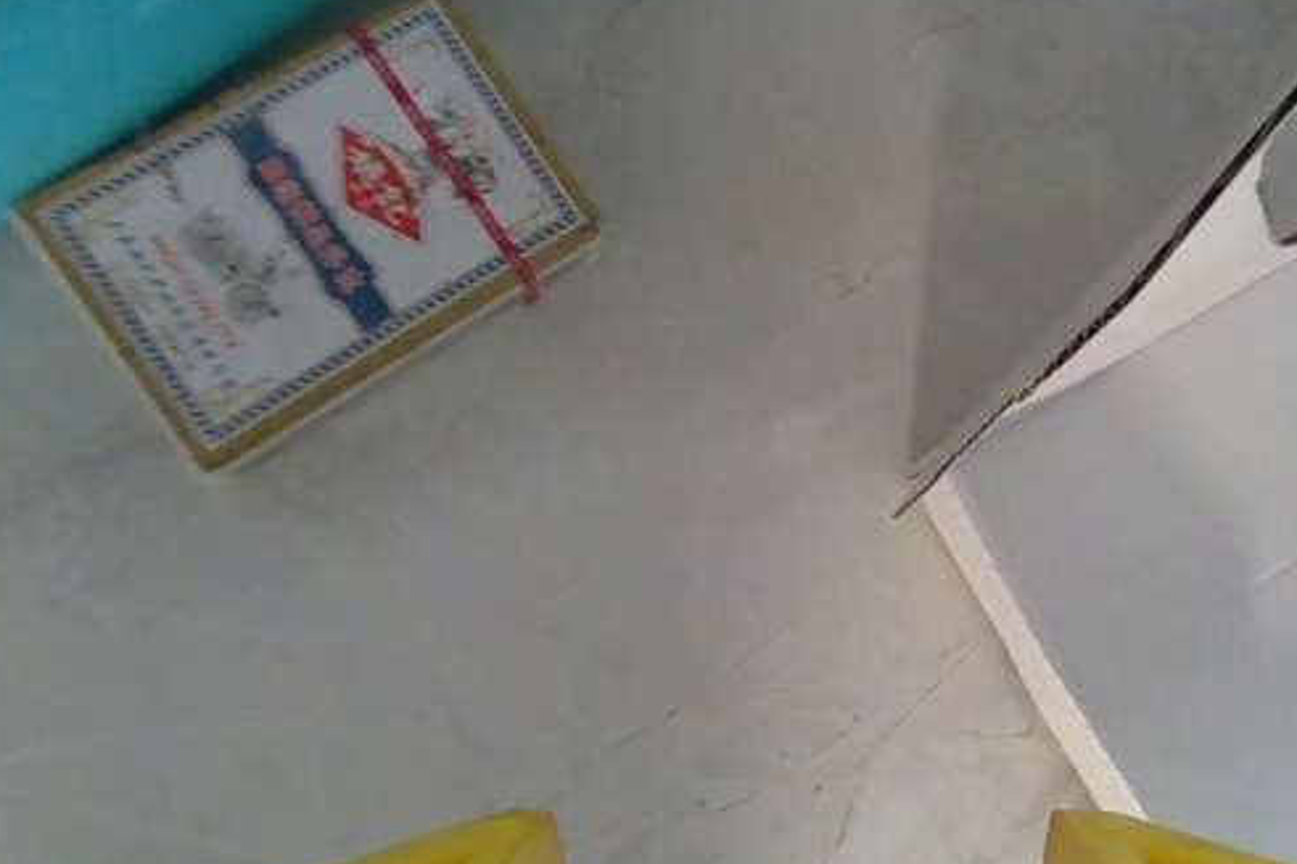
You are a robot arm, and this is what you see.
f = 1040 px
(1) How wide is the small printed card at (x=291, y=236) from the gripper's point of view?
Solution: 5.9 cm
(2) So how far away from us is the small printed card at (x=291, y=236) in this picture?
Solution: 19.2 cm
